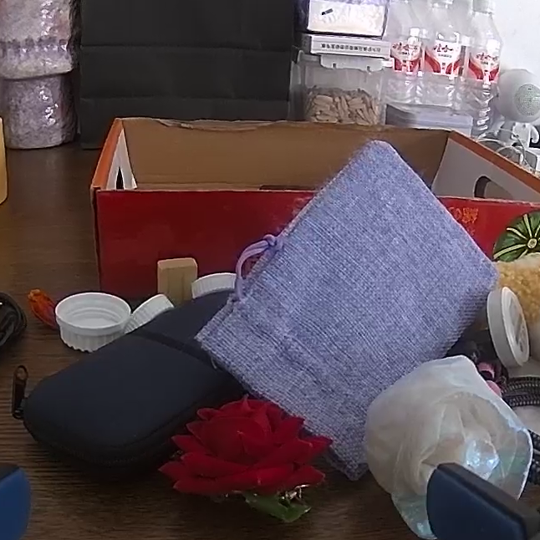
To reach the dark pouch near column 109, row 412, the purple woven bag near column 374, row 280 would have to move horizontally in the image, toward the left.
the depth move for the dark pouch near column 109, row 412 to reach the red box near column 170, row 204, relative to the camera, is farther
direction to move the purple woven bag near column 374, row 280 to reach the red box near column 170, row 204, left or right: left
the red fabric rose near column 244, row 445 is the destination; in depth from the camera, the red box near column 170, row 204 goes closer
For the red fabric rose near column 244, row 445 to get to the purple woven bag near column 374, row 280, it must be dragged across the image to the right.
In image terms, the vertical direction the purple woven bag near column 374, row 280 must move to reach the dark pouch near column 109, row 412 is down.
